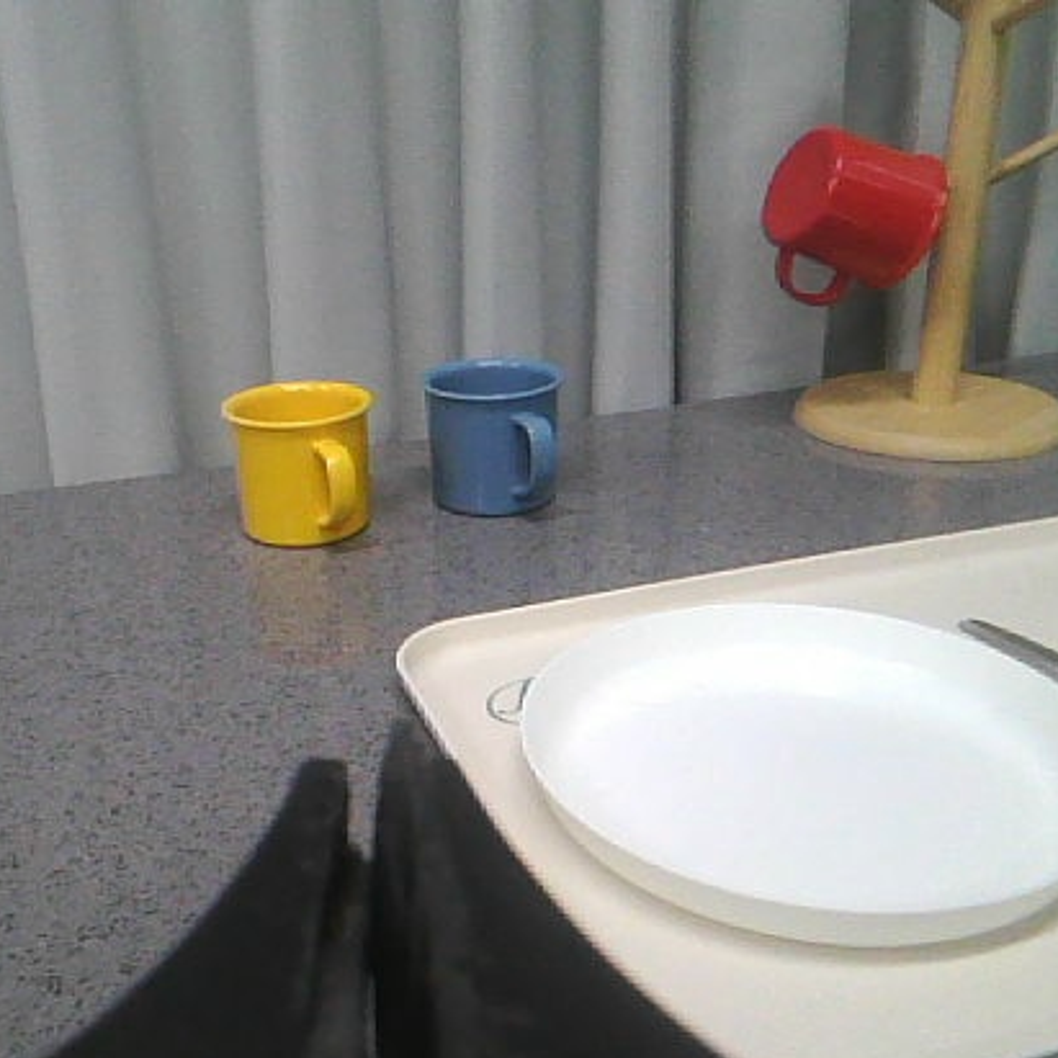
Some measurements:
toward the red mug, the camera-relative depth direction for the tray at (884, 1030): farther
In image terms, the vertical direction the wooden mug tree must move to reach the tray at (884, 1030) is down.
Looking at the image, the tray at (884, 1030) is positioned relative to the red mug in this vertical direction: down.
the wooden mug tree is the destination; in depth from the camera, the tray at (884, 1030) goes farther
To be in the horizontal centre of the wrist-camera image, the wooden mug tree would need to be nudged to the left.
